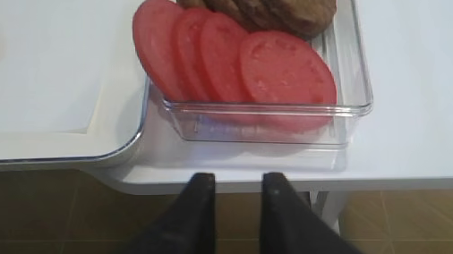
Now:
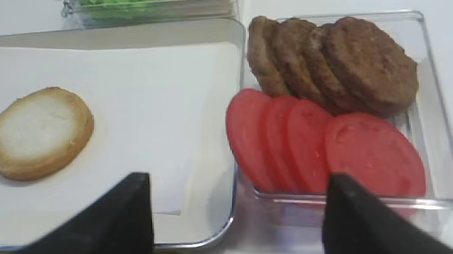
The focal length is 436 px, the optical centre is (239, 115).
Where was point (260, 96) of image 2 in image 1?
[172, 6]
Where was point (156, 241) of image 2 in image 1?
[57, 157]
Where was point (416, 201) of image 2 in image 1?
[326, 110]
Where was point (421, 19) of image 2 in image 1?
out of view
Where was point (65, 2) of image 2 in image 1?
out of view
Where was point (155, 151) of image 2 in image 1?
[60, 70]
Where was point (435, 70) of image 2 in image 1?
out of view
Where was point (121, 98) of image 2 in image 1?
[22, 15]
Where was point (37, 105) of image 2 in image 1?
out of view
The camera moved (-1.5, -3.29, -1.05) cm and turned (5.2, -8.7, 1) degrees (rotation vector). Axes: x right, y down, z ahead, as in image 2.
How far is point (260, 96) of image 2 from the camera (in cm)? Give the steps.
Match in image 1: (172, 6)
Lens distortion: small
With the camera's turn undone = (172, 6) rotated by (-5.2, 8.7, -1) degrees = (238, 49)
Shift in y = 49 - 96 = -47 px
Pixels from centre = 49 - 115 = -66 px
Depth = (focal length × move down - pixels from centre × move ahead) / shift = (436 × (-3.29) - (-66) × (-1.05)) / (-47) = (-1434.44 - 69.3) / (-47) = -1503.74 / (-47) = 32.0 cm
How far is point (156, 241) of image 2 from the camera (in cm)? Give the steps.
Match in image 1: (57, 157)
Lens distortion: small
With the camera's turn undone = (57, 157) rotated by (-5.2, 8.7, -1) degrees = (130, 197)
Shift in y = 197 - 241 = -44 px
Pixels from centre = 197 - 115 = 82 px
Depth = (focal length × move down - pixels from centre × move ahead) / shift = (436 × (-3.29) - 82 × (-1.05)) / (-44) = (-1434.44 - (-86.1)) / (-44) = -1348.34 / (-44) = 30.6 cm
